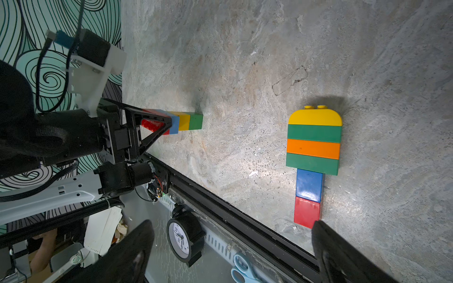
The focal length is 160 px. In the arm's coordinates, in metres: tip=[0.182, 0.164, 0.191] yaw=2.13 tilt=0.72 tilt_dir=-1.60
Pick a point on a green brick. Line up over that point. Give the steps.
Green brick: at (316, 164)
Where the gripper would land: (299, 170)
Error right in the picture ≈ 0.021 m
Error up in the picture ≈ 0.011 m
Picture right, in the arm's axes = (cos(yaw), sin(yaw)) = (cos(2.13), sin(2.13)) = (-0.531, 0.848)
Picture up, in the arm's axes = (-sin(yaw), cos(yaw)) = (-0.848, -0.531)
Move = error right × picture right + error up × picture up = 0.021 × (-0.531, 0.848) + 0.011 × (-0.848, -0.531) = (-0.020, 0.012) m
New position = tip + move = (0.182, 0.164) + (-0.020, 0.012) = (0.162, 0.176) m
Distance to move = √((-0.020)² + 0.012²) = 0.023 m
Lined up already (within 0.02 m)? 0.023 ≥ 0.02, so no
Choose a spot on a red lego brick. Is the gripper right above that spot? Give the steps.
Red lego brick: at (307, 208)
Where the gripper would land: (299, 170)
Error right in the picture ≈ 0.012 m
Error up in the picture ≈ -0.049 m
Picture right, in the arm's axes = (cos(yaw), sin(yaw)) = (cos(2.13), sin(2.13)) = (-0.531, 0.848)
Picture up, in the arm's axes = (-sin(yaw), cos(yaw)) = (-0.848, -0.531)
Move = error right × picture right + error up × picture up = 0.012 × (-0.531, 0.848) + (-0.049) × (-0.848, -0.531) = (0.035, 0.036) m
New position = tip + move = (0.182, 0.164) + (0.035, 0.036) = (0.217, 0.200) m
Distance to move = √(0.035² + 0.036²) = 0.050 m
Lined up (within 0.02 m)? 0.050 ≥ 0.02, so no
